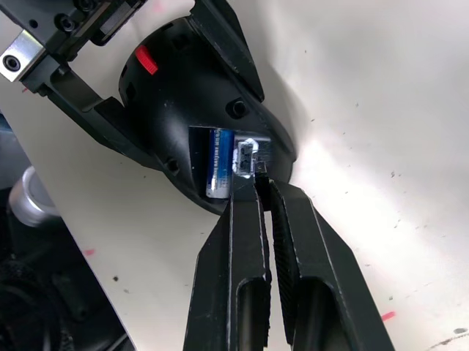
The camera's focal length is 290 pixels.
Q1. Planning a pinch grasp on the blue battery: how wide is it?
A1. 1.0 cm

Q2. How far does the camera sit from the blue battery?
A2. 12.6 cm

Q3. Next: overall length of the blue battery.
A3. 3.1 cm

